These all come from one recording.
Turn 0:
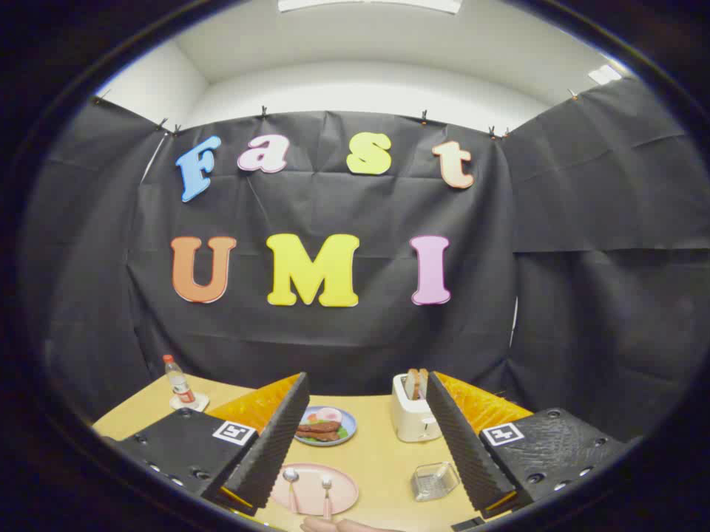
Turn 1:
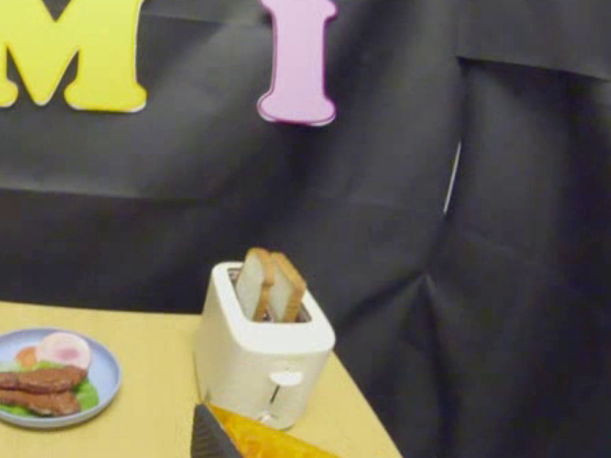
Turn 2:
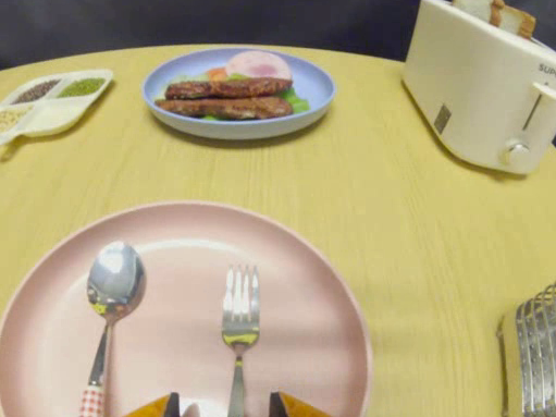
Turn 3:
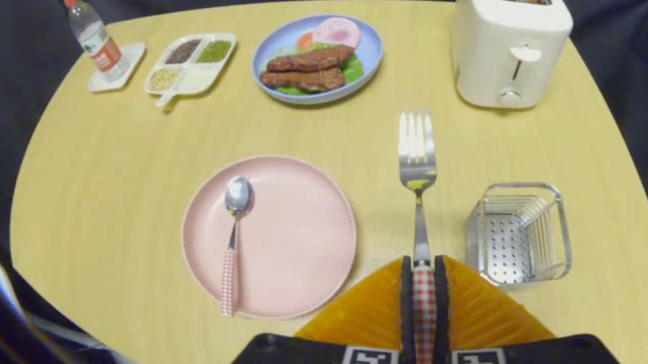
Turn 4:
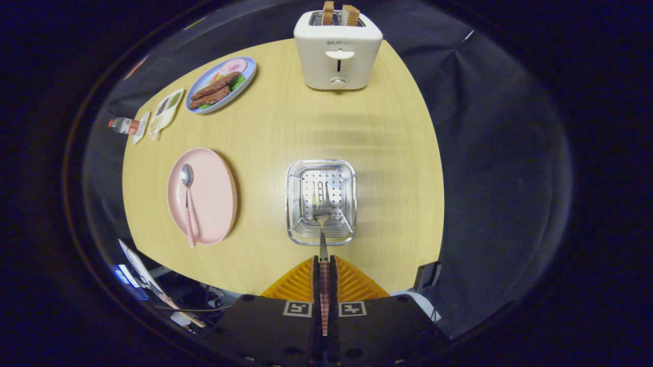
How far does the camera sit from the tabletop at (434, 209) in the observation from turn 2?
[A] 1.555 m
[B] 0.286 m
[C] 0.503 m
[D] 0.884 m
B

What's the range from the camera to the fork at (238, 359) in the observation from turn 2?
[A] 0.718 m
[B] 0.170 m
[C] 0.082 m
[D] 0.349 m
B

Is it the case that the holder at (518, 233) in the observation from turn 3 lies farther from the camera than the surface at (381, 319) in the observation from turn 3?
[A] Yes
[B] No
A

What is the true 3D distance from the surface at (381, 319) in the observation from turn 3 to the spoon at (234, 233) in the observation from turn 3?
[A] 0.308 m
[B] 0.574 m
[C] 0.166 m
A

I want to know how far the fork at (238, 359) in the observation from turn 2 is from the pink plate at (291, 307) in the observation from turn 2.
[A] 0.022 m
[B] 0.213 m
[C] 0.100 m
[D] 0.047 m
D

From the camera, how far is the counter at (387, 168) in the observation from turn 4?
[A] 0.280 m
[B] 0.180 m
A

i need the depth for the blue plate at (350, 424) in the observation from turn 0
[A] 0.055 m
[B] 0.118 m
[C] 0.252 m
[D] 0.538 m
D

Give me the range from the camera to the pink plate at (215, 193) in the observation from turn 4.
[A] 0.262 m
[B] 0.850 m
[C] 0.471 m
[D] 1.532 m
A

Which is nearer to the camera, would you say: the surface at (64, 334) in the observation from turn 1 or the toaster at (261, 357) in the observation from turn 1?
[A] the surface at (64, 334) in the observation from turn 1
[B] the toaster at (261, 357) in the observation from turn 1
B

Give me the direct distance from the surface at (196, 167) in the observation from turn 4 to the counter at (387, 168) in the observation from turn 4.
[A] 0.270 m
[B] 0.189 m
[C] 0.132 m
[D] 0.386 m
D

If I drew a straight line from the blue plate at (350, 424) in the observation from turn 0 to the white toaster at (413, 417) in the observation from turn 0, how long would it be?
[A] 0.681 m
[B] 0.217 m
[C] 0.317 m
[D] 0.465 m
B

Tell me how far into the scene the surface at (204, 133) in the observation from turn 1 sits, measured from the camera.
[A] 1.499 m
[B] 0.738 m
B

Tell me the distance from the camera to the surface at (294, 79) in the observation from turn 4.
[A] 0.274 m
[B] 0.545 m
A

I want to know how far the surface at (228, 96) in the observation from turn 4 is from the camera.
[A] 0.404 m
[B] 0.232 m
B

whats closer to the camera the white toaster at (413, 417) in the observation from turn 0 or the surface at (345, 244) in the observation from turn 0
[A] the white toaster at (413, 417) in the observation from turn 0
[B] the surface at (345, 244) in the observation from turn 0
A

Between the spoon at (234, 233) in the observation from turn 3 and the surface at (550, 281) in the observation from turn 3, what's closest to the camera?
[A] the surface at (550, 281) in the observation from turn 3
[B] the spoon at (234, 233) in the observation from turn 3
A

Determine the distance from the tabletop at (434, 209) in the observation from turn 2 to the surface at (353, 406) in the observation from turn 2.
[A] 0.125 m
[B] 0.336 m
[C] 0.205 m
C

